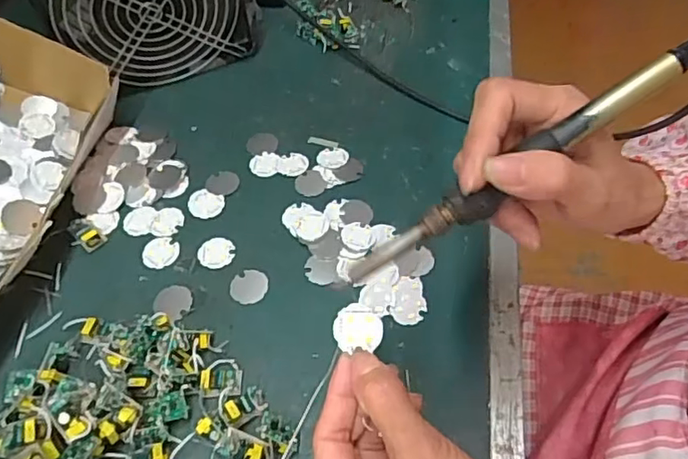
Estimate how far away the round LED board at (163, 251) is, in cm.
39.3
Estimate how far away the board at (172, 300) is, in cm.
37.1
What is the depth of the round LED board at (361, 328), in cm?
27.9
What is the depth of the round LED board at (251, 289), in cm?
38.1
